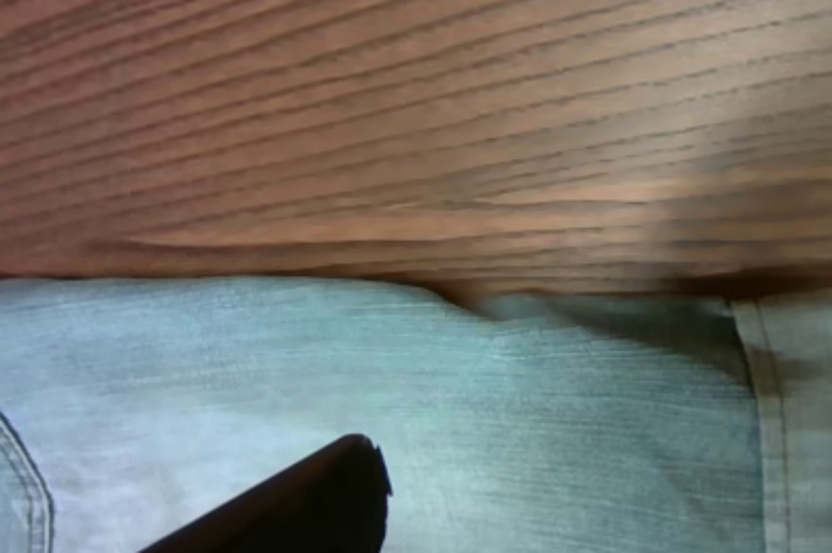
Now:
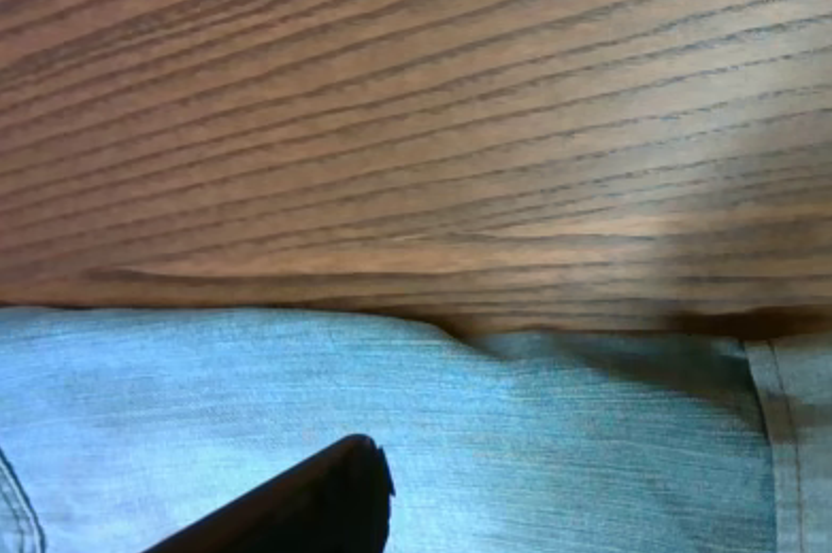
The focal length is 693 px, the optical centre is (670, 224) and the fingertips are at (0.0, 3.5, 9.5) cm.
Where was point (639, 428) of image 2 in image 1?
[629, 385]
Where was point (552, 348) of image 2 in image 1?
[544, 309]
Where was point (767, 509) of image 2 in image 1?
[753, 460]
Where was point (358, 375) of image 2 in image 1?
[355, 339]
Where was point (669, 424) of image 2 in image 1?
[658, 380]
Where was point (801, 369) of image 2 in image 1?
[786, 326]
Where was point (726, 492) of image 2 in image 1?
[714, 445]
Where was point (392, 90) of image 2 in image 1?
[386, 59]
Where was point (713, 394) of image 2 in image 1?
[701, 351]
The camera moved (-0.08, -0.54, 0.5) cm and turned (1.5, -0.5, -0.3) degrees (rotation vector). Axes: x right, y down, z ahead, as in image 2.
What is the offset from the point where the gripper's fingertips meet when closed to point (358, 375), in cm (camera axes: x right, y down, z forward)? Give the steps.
In image 1: (355, 339)
Lens distortion: small
Corrected for the turn = (355, 339) rotated by (-1.5, 0.5, 0.3) degrees = (360, 356)
Parallax in y = 356 − 375 = -19 px
Pixels from centre = 356 − 224 = 132 px
Depth = (focal length × move down − pixels from centre × move ahead) ÷ parallax = (693 × (-0.54) − 132 × 0.5) ÷ (-19) = (-374.22 − 66) ÷ (-19) = -440.22 ÷ (-19) = 23.2 cm
Right of the camera = (x − centre x) × depth ÷ focal length = (358 − 670) × 23.2 ÷ 693 = -10.4 cm
Down from the camera = (y − centre y) × depth ÷ focal length = (375 − 224) × 23.2 ÷ 693 = 5.1 cm
From the fingertips = (right, down, depth) − fingertips = (-10.4, 5.1, 23.2) − (0.0, 3.5, 9.5) = (-10.4, 1.6, 13.7) cm
Would the fingertips close on that exact spot? no
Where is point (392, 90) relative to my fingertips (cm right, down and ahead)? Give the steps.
In image 1: (386, 59)
Lens distortion: small
Corrected for the turn = (386, 59) rotated by (-1.5, 0.5, 0.3) degrees = (395, 77)
Parallax in y = 77 − 90 = -13 px
Pixels from centre = 77 − 224 = -147 px
Depth = (focal length × move down − pixels from centre × move ahead) ÷ parallax = (693 × (-0.54) − (-147) × 0.5) ÷ (-13) = (-374.22 − (-73.5)) ÷ (-13) = -300.72 ÷ (-13) = 23.1 cm
Right of the camera = (x − centre x) × depth ÷ focal length = (392 − 670) × 23.1 ÷ 693 = -9.3 cm
Down from the camera = (y − centre y) × depth ÷ focal length = (90 − 224) × 23.1 ÷ 693 = -4.5 cm
From the fingertips = (right, down, depth) − fingertips = (-9.3, -4.5, 23.1) − (0.0, 3.5, 9.5) = (-9.3, -8.0, 13.6) cm
Would the fingertips close on that exact spot? no
